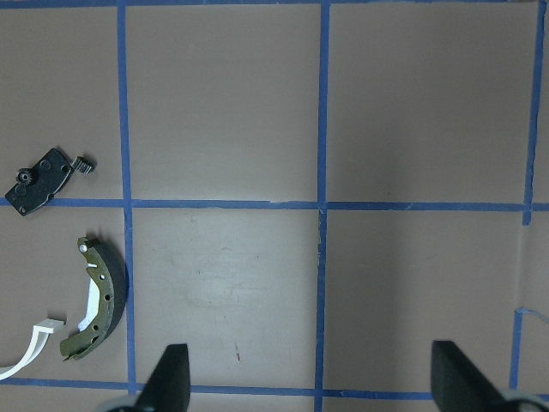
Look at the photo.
In this image, the depth of the black plate located at (39, 179) is roughly 475 millimetres.
Seen from the camera, the surface at (295, 217) lies at a depth of 482 millimetres.
The depth of the surface at (422, 45) is 446 millimetres.
Seen from the camera, the surface at (201, 76) lies at a depth of 461 millimetres.
The surface at (53, 227) is at a depth of 495 millimetres.
Along the camera's viewing axis, the surface at (275, 209) is 481 millimetres out.
The range from the camera to the surface at (15, 381) is 524 millimetres.
The surface at (215, 45) has a depth from the camera of 454 millimetres.
